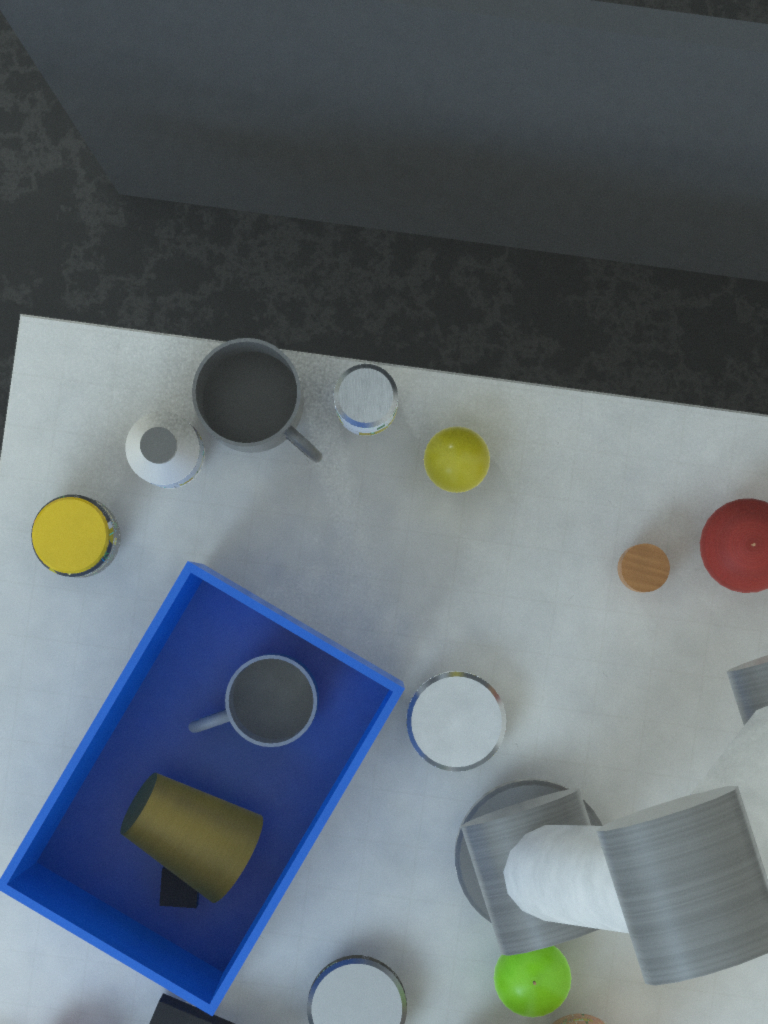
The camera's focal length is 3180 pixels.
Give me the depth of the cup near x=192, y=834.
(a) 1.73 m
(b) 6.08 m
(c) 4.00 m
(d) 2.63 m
d
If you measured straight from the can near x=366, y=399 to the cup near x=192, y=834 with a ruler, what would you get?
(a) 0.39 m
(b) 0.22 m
a
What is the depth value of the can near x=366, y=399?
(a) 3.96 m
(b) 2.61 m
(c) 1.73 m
b
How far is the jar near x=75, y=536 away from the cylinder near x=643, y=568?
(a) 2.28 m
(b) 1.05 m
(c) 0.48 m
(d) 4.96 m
c
